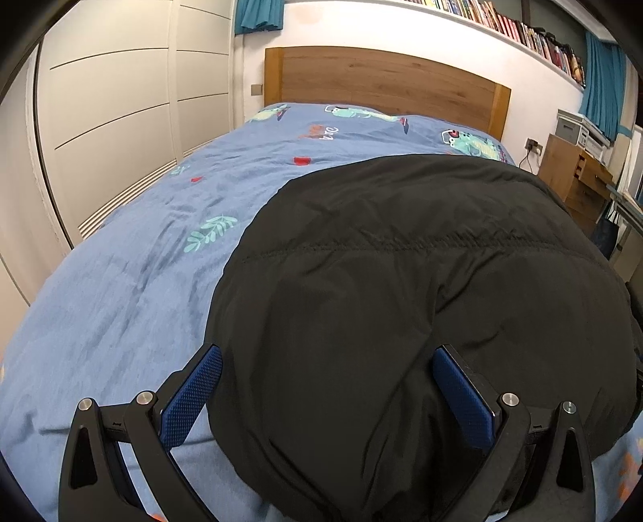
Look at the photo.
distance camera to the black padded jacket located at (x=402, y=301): 12.8 cm
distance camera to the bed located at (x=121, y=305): 21.9 cm
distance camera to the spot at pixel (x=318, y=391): 10.0 cm
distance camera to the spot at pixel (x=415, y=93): 113.6 cm
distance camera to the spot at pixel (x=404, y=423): 8.9 cm
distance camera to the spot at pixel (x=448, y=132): 94.5 cm
